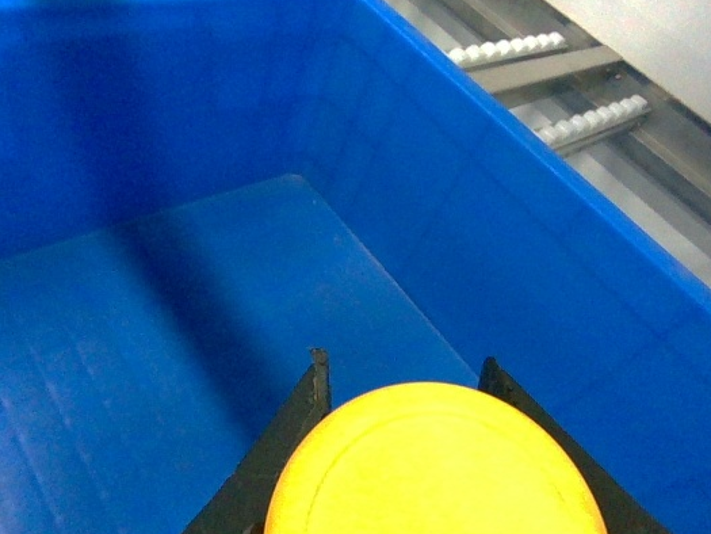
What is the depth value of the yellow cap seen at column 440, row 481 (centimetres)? 6.3
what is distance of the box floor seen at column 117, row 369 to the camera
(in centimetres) 31.1
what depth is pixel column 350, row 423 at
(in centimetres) 7.0
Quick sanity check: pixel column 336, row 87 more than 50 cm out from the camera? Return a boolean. false
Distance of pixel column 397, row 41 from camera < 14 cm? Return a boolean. false
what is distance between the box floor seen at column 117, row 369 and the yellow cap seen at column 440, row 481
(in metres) 0.291
